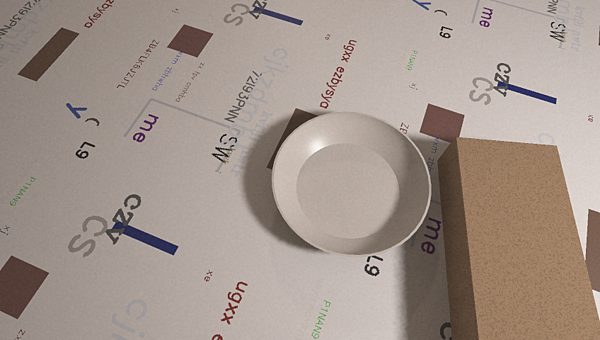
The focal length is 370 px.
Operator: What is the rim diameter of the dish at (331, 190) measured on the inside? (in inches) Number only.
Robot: 5.5
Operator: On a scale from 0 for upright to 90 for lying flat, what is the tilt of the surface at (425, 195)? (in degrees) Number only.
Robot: 26
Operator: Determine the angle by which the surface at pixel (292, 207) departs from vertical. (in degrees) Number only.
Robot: 49
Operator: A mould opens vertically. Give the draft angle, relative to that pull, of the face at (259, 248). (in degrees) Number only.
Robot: 90
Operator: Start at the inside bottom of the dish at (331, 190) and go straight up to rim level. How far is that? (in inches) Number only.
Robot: 0.9
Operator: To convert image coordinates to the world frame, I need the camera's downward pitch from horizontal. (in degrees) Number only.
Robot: 64
